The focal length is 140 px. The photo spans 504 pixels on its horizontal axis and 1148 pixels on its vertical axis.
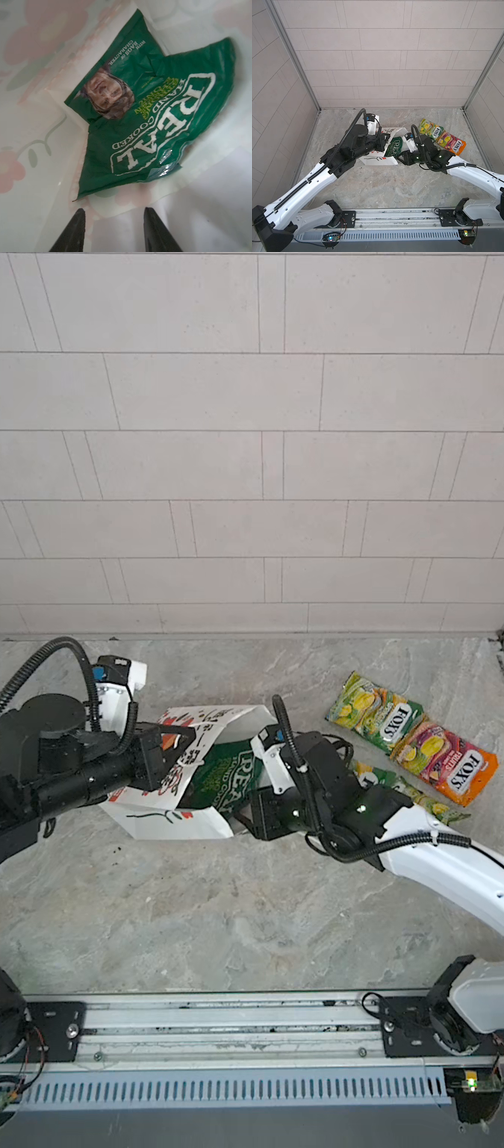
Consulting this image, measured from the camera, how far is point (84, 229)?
0.080 meters

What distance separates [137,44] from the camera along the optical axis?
16.5cm

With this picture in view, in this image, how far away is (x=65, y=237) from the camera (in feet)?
0.206

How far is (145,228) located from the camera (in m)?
0.083

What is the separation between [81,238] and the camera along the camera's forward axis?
74 mm

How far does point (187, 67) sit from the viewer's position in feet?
0.458
